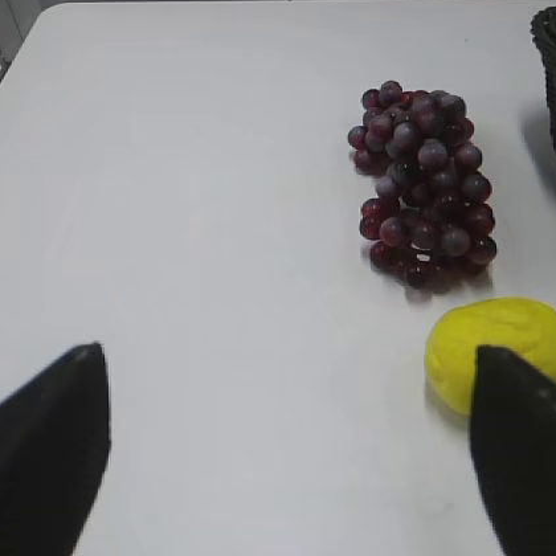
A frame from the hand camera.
- the lemon distance (gripper tips): 10.1 inches
